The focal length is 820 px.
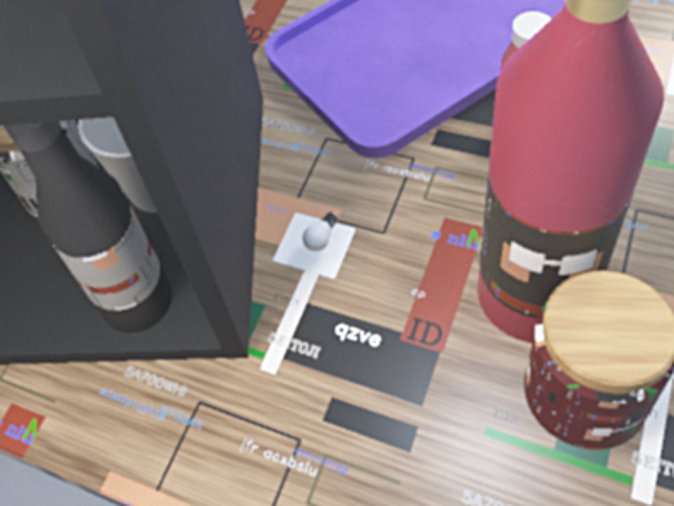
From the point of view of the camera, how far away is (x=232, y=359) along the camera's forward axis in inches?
25.49

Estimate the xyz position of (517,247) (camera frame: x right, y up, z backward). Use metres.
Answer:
(0.115, 0.004, -0.537)

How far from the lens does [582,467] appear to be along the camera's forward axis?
58.4 centimetres

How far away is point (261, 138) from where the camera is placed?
76.5 cm

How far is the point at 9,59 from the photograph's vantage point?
406mm

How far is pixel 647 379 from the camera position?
0.499 meters

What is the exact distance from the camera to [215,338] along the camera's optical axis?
638 mm

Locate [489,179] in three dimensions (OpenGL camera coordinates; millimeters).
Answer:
(96, 47, -527)

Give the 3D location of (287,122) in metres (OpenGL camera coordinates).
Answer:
(-0.048, 0.125, -0.772)

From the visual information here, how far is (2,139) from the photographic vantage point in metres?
0.618

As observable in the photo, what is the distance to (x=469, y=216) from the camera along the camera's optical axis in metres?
0.698

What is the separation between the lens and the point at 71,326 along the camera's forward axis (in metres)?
0.655
